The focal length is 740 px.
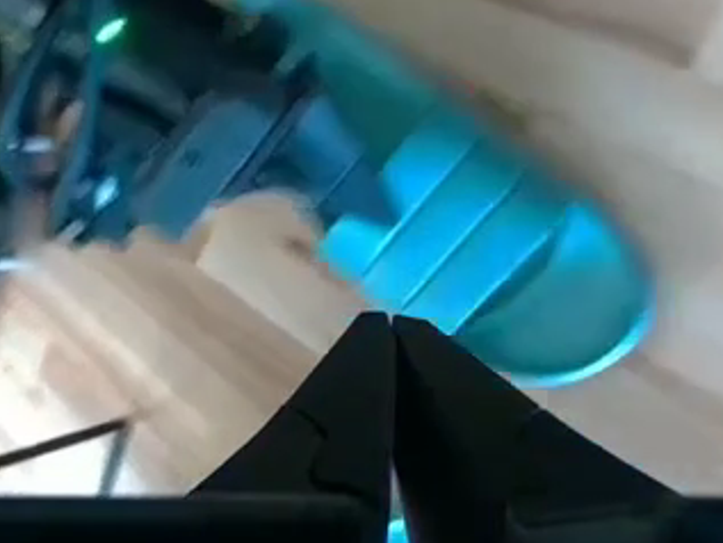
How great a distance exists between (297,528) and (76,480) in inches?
23.55

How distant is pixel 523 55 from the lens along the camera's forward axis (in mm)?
364

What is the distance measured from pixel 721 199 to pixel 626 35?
86mm

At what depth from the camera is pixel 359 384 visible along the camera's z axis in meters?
0.081

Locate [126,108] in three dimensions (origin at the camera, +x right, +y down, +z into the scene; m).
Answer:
(-0.081, -0.056, 0.248)

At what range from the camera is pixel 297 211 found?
443 millimetres

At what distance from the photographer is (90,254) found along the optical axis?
0.547m

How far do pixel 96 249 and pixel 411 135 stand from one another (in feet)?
1.077

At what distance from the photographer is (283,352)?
0.455m

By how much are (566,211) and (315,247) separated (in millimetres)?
158

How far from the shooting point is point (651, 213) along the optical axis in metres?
0.338

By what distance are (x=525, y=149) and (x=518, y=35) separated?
0.057m

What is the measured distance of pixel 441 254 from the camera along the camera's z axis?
0.310 metres

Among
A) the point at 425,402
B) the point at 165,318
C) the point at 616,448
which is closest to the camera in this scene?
the point at 425,402

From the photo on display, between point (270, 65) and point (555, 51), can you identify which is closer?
point (270, 65)

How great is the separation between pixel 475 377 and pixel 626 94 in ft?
0.965

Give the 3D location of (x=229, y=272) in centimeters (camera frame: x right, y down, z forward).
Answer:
(-8.6, 0.0, 47.5)

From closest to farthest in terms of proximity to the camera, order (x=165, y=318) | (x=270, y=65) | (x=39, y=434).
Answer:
(x=270, y=65) → (x=165, y=318) → (x=39, y=434)

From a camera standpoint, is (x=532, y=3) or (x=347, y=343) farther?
(x=532, y=3)

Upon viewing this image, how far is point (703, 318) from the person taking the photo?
0.330 meters

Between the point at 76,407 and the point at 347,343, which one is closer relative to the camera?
the point at 347,343

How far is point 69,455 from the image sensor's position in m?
0.575

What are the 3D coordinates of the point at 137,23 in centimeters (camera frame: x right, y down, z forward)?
(-7.7, -8.5, 24.6)
